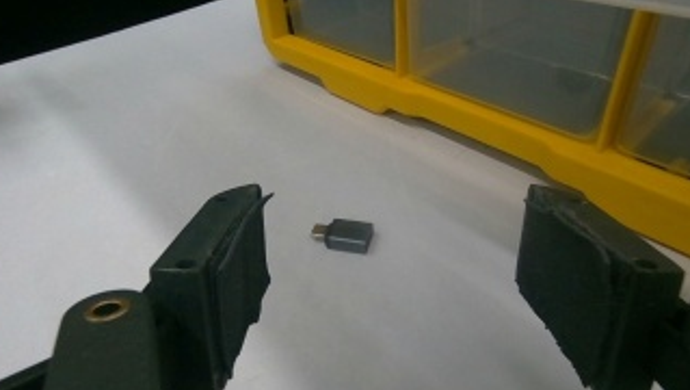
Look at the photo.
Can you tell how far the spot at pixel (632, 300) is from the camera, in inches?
2.8

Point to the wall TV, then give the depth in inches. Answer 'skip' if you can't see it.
skip

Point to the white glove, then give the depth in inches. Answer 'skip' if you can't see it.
skip

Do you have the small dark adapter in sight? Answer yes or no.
yes

